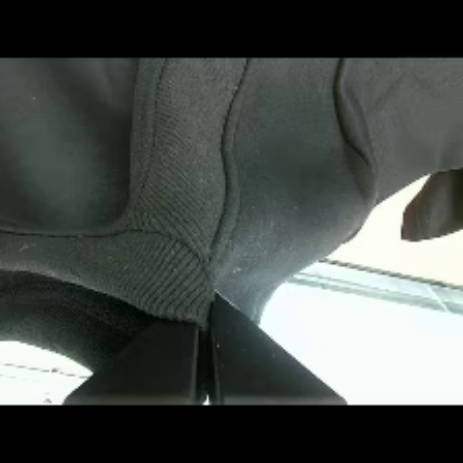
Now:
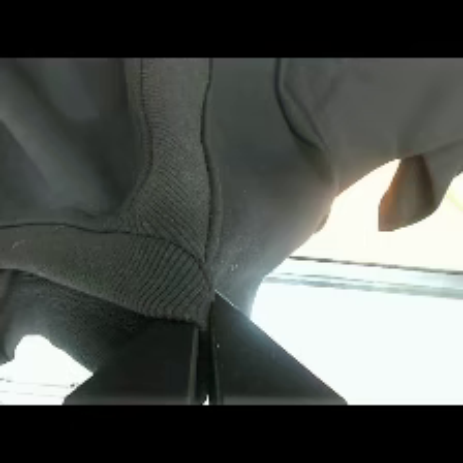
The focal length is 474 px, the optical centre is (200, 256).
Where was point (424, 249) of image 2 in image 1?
[436, 262]
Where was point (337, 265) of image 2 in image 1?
[348, 269]
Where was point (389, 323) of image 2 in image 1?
[388, 332]
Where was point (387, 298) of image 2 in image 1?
[391, 307]
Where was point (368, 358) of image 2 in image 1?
[362, 365]
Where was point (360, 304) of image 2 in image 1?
[364, 311]
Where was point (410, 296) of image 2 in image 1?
[413, 307]
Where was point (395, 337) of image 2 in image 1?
[392, 347]
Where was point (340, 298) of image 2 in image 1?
[344, 303]
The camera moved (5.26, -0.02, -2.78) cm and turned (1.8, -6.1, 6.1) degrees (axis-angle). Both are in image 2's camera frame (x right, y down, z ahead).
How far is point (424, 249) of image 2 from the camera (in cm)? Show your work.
Same point in image 1: (436, 262)
Lens distortion: small
Without the rotation = (436, 262) rotated by (-1.8, 6.1, -6.1) degrees = (503, 248)
Parallax in x = 503 - 424 = 79 px
Pixels from centre = 503 - 200 = 303 px
Depth = (focal length * move right - pixels from centre * move ahead) / parallax = (474 * 5.26 - 303 * (-2.78)) / 79 = (2493.24 - (-842.34)) / 79 = 3335.58 / 79 = 42.2 cm
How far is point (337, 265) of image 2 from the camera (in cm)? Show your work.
Same point in image 1: (348, 269)
Lens distortion: small
Without the rotation = (348, 269) rotated by (-1.8, 6.1, -6.1) degrees = (407, 266)
Parallax in x = 407 - 337 = 70 px
Pixels from centre = 407 - 200 = 207 px
Depth = (focal length * move right - pixels from centre * move ahead) / parallax = (474 * 5.26 - 207 * (-2.78)) / 70 = (2493.24 - (-575.46)) / 70 = 3068.7 / 70 = 43.8 cm
